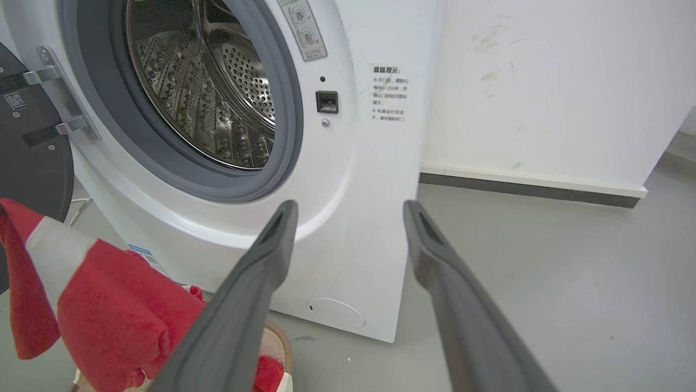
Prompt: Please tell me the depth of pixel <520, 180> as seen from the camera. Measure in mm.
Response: 834 millimeters

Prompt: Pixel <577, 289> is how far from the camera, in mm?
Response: 597 millimeters

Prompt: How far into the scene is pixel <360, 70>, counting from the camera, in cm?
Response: 23 centimeters

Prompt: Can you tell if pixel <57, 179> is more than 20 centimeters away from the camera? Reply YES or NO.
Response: YES

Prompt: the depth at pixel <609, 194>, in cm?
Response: 78 centimeters

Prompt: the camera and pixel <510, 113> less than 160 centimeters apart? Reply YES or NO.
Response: YES

